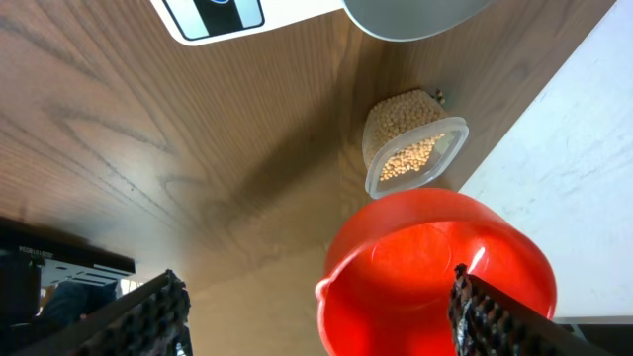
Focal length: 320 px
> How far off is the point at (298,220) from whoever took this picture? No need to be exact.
66 cm
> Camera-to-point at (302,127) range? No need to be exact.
37 cm
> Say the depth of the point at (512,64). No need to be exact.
41 cm
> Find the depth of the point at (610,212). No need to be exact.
49 cm
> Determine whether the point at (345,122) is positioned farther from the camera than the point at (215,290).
Nope
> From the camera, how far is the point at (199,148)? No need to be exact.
35 cm
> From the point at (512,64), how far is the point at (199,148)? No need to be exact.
40 cm
